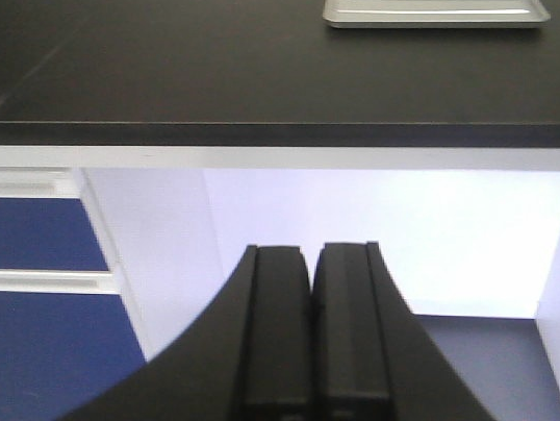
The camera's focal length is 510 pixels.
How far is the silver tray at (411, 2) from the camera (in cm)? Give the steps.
Physical size: about 24.3 cm
Endpoints: (326, 2), (539, 2)
Size in the image = 539 - 326 = 213 px
Depth = focal length * physical size / size in the image = 510 * 24.3 / 213 = 58.2 cm
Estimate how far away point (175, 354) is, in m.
0.078
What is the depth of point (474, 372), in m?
1.024
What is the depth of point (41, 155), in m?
0.471
